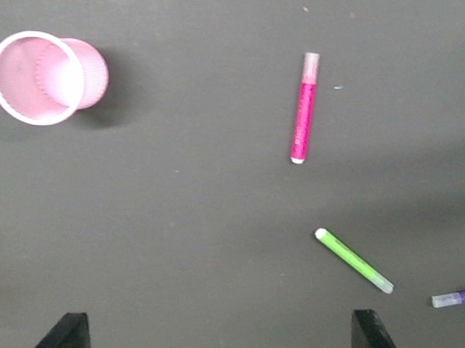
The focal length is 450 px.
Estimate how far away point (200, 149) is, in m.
0.555
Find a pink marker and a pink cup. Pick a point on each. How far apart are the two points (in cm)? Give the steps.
Pink marker: at (302, 128), depth: about 54.3 cm
Pink cup: at (45, 76), depth: about 52.3 cm
Offset across the image: about 30.9 cm
Depth offset = 54.3 - 52.3 = 2.0 cm
Distance = sqrt(offset across the image^2 + depth offset^2) = sqrt(30.9^2 + 2.0^2) = 31.0 cm
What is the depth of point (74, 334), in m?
0.137
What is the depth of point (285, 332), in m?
0.622
